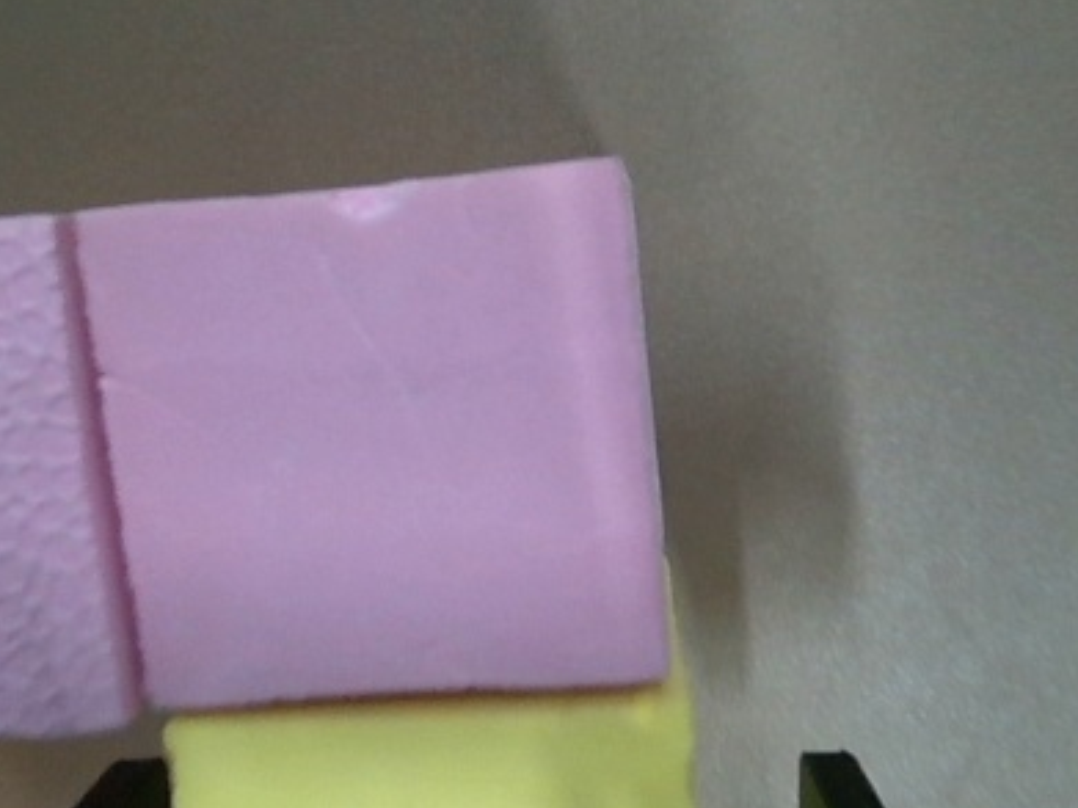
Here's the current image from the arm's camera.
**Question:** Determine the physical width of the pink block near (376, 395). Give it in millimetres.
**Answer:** 61 mm

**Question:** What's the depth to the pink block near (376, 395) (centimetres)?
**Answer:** 12.0 cm

